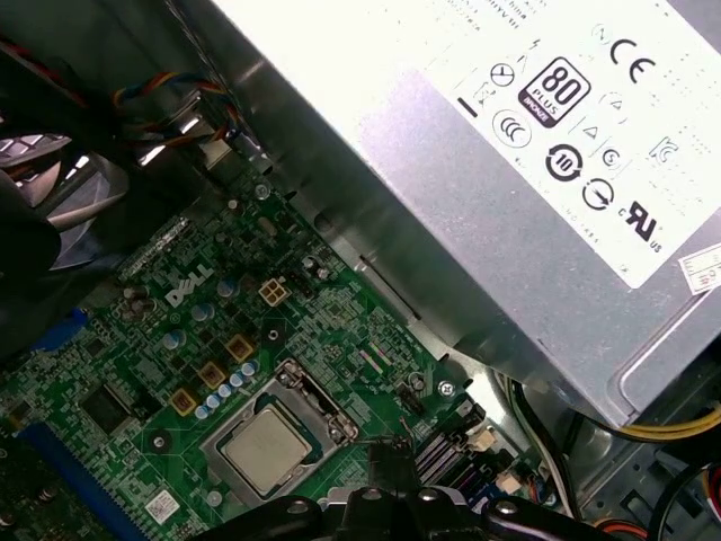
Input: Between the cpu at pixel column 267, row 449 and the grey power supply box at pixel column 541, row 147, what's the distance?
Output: The straight-line distance between the cpu at pixel column 267, row 449 and the grey power supply box at pixel column 541, row 147 is 7.3 inches.
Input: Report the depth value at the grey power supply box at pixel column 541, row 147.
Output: The camera sees the grey power supply box at pixel column 541, row 147 at a depth of 3.2 inches.
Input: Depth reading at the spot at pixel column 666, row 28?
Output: The depth of the spot at pixel column 666, row 28 is 3.2 inches.
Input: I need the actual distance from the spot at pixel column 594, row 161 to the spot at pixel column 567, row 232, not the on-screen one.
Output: The spot at pixel column 594, row 161 and the spot at pixel column 567, row 232 sit about 0.6 inches from each other.
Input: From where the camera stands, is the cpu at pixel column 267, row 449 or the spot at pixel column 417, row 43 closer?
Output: The nearer to the camera, of the cpu at pixel column 267, row 449 and the spot at pixel column 417, row 43, is the spot at pixel column 417, row 43.
